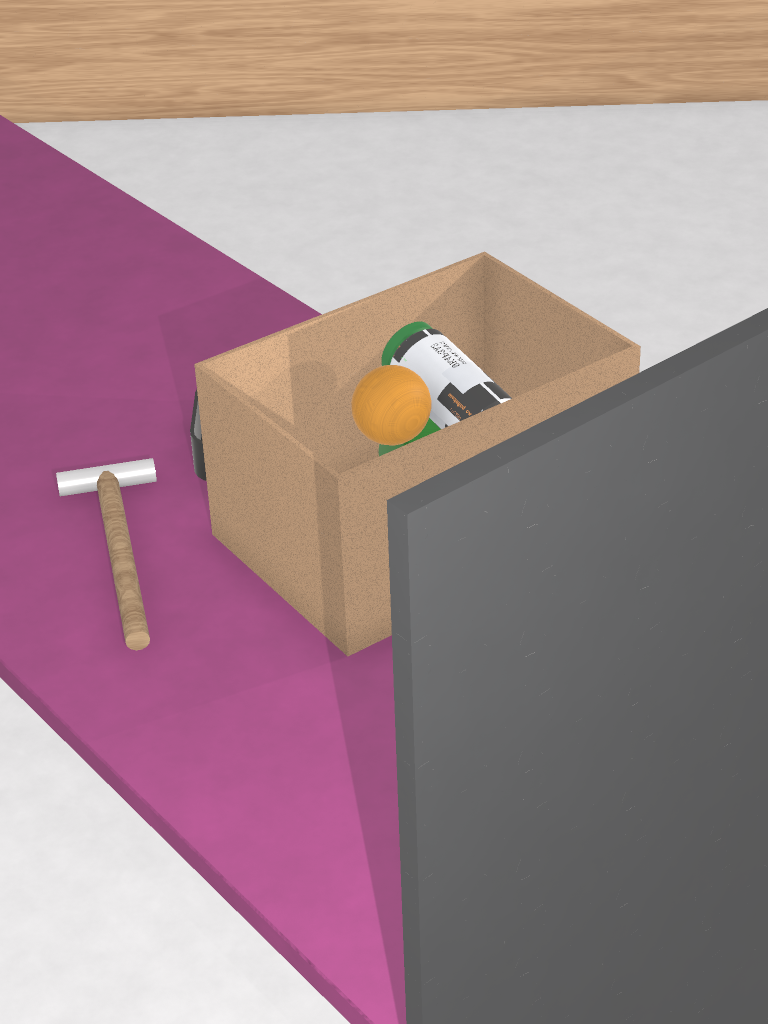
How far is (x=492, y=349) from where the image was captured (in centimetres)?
221.0

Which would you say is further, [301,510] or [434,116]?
[434,116]

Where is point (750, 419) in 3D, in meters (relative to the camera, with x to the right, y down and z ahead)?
(0.263, -0.066, 1.382)

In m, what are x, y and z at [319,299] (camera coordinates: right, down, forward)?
(-0.137, -0.451, 4.094)

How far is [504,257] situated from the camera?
13.833 ft

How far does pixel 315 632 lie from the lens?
77.78 inches

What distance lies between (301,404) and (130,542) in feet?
0.78

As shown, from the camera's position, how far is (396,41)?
4.73 m

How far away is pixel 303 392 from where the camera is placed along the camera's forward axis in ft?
6.85

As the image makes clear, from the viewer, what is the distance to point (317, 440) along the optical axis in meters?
2.14

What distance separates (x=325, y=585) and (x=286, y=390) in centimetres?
25.6

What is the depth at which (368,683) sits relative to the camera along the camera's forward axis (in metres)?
1.91

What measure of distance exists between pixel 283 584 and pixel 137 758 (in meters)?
0.27

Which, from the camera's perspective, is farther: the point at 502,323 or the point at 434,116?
the point at 434,116

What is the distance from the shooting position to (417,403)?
1.95 m

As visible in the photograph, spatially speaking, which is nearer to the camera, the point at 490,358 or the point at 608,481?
the point at 608,481

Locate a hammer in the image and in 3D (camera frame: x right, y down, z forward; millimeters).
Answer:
[117,534], at (-287, 24, 2079)

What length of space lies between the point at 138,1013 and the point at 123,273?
0.99 meters
